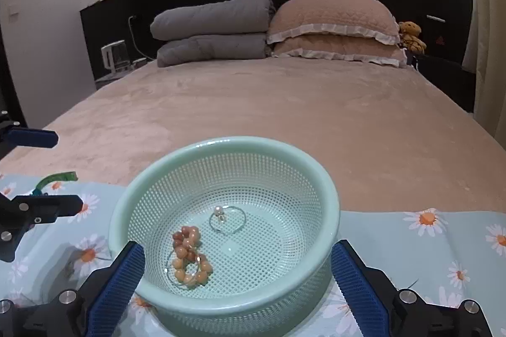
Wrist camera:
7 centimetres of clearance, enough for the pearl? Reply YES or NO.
YES
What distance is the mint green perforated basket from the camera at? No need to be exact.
14 centimetres
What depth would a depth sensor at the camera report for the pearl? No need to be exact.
30 centimetres
